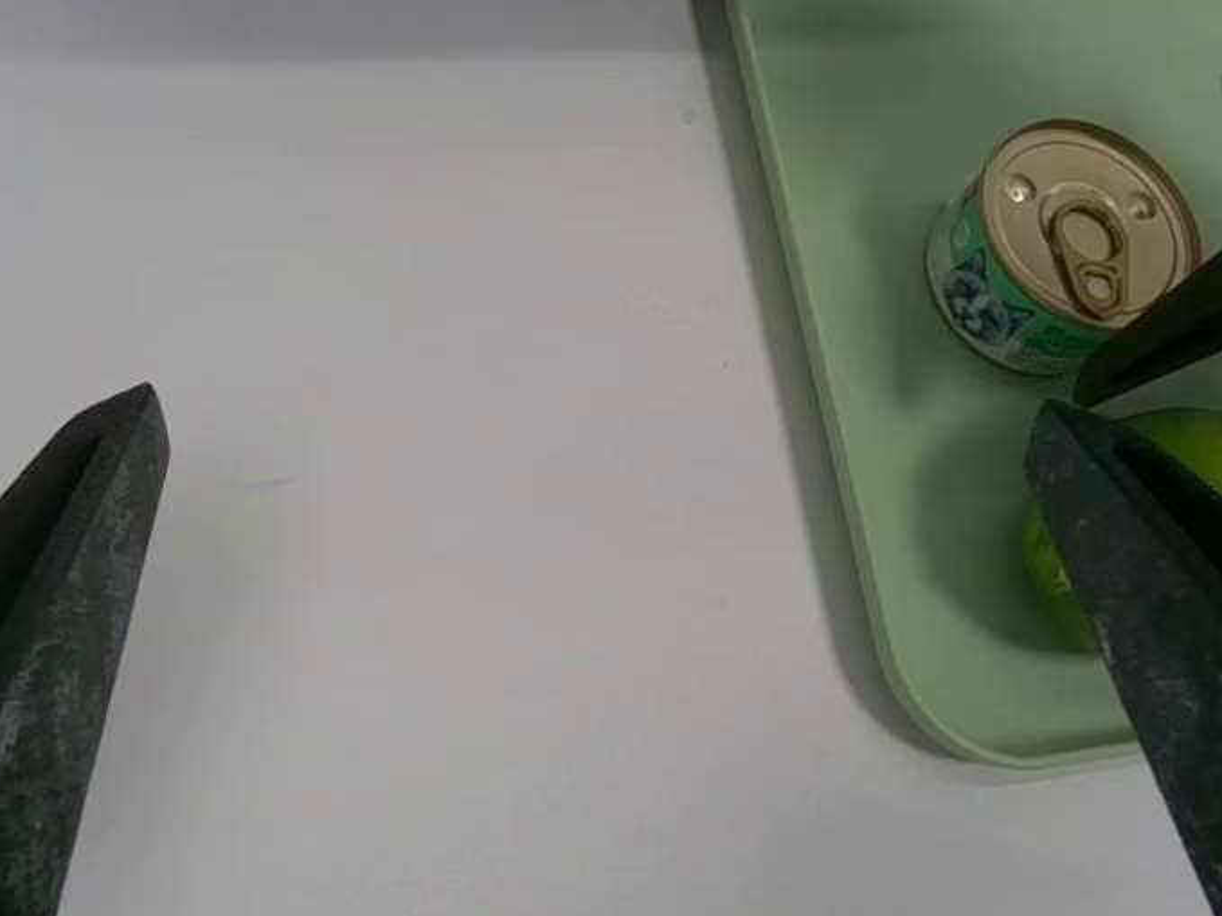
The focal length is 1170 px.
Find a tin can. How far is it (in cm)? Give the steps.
Location: (1068, 236)
Edge pixels: (950, 327), (1153, 160)
Apparent span = sqrt((1153 - 950)^2 + (327 - 160)^2) = 263 px
Actual span ≈ 7.4 cm
Distance from the camera = focal length * actual span / apparent span = 1170 * 7.4 / 263 = 32.9 cm
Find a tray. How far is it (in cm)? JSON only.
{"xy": [931, 29], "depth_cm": 37.7}
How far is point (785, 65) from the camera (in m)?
0.359
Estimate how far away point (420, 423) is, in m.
0.299
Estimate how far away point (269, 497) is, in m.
0.285
